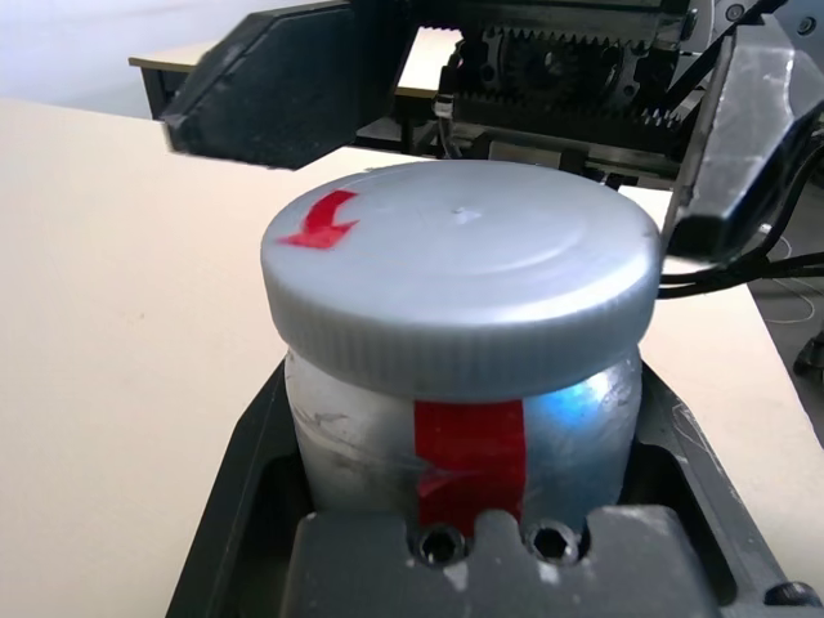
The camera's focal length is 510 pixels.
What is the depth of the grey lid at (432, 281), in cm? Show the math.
Actual span ≈ 6.0 cm
Edge pixels: (265, 281), (658, 281)
Span in the image = 658 - 265 = 393 px
Depth = focal length · actual span / span in the image = 510 · 6.0 / 393 = 7.8 cm
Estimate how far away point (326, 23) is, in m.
0.136
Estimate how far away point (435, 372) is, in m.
0.069
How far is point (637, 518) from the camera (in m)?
0.069
